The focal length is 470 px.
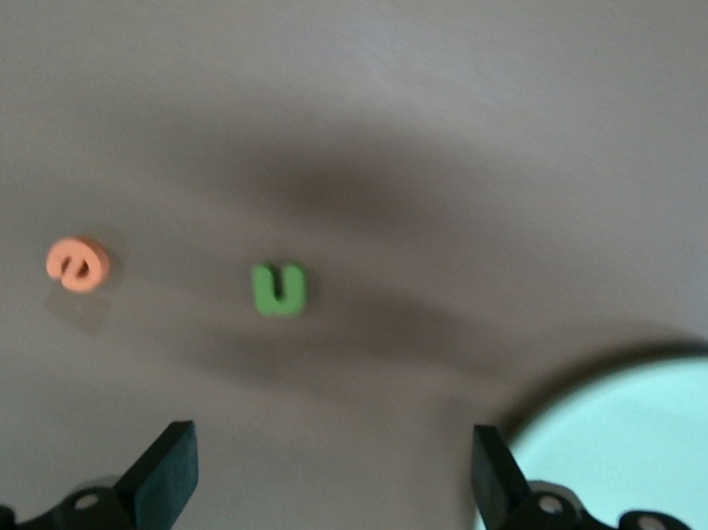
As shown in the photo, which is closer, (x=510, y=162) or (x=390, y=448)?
(x=510, y=162)

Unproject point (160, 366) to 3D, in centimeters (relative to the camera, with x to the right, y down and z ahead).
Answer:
(-10.1, 5.3, 24.7)

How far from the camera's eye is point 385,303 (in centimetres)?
22.9

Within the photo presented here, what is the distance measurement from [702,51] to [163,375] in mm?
291

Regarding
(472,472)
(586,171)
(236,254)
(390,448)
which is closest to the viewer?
(472,472)

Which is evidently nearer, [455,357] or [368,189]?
[368,189]

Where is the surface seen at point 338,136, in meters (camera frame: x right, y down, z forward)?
(-0.007, -0.057, 0.208)

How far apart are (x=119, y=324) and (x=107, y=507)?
152 millimetres

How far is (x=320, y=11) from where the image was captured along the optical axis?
193 millimetres

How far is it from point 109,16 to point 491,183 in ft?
0.59

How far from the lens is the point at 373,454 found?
0.835 feet

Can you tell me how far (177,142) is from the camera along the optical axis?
0.700 feet

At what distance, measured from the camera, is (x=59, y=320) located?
24.4 cm

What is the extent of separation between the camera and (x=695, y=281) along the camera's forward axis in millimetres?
214

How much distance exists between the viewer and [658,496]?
0.802 ft

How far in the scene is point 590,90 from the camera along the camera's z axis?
0.637ft

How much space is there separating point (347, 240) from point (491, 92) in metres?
0.09

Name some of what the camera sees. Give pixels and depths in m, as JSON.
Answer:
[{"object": "green plate", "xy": [645, 444], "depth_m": 0.235}]
